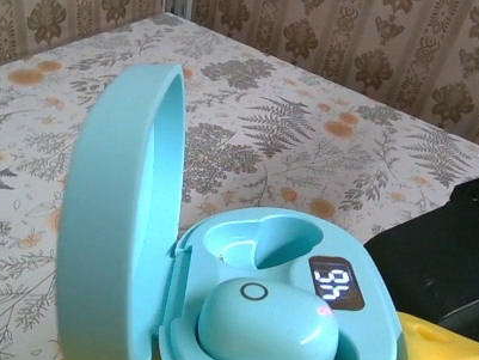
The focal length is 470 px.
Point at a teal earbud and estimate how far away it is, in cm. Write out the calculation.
Position in the image: (268, 333)
Edges: (202, 306), (336, 350)
Apparent size = √((336 − 202)² + (350 − 306)²) = 141 px
Real size ≈ 2.1 cm
Distance = focal length × real size ÷ apparent size = 470 × 2.1 ÷ 141 = 7.0 cm
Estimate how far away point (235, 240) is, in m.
0.10
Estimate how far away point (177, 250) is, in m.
0.09
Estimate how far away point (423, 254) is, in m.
0.15
